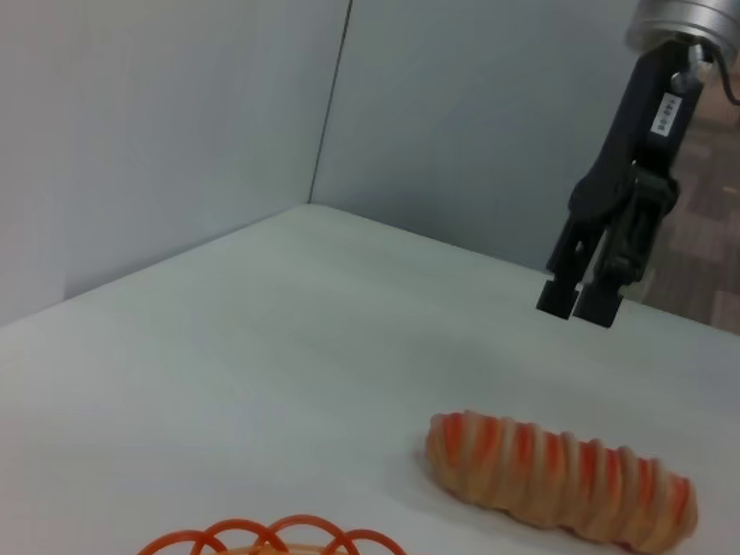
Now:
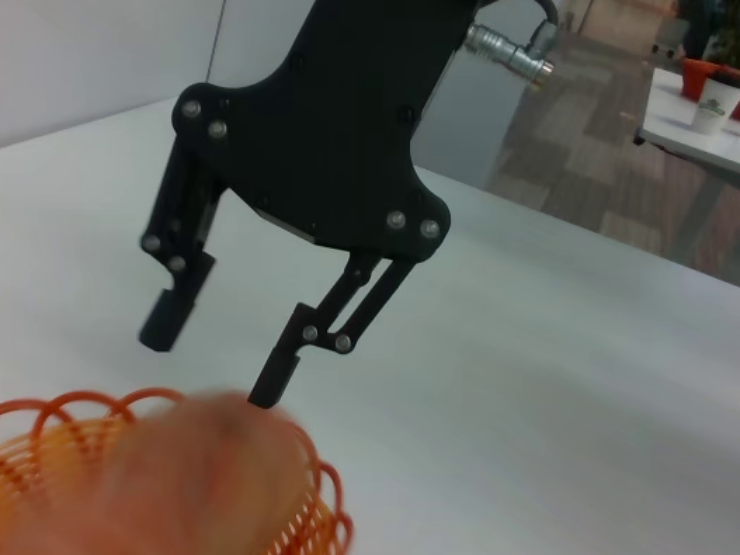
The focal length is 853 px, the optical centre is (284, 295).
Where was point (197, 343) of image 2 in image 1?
[325, 460]
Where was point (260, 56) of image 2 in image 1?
[362, 166]
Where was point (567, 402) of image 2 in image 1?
[710, 514]
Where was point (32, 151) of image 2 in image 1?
[157, 271]
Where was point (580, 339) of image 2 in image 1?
[716, 444]
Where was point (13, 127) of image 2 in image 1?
[139, 250]
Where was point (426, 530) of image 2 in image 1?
out of view
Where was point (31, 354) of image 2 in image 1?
[171, 476]
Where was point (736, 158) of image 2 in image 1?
out of view
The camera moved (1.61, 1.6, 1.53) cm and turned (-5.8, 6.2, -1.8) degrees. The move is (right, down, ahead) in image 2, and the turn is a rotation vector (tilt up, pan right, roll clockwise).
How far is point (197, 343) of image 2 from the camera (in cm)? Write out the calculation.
In image 1: (325, 460)
Lens distortion: small
Corrected for the turn = (325, 460) rotated by (5.8, -6.2, 1.8) degrees = (229, 372)
Disparity in x = 229 - 197 = 32 px
Pixels from centre = 229 - 284 = -55 px
Depth = (focal length * move right - pixels from centre * move ahead) / disparity = (853 * 1.61 - (-55) * 1.53) / 32 = (1373.33 - (-84.15)) / 32 = 1457.48 / 32 = 45.5 cm
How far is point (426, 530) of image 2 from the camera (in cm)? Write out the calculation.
In image 1: out of view, so can't triangulate
Depth by eye ~ 36.8 cm
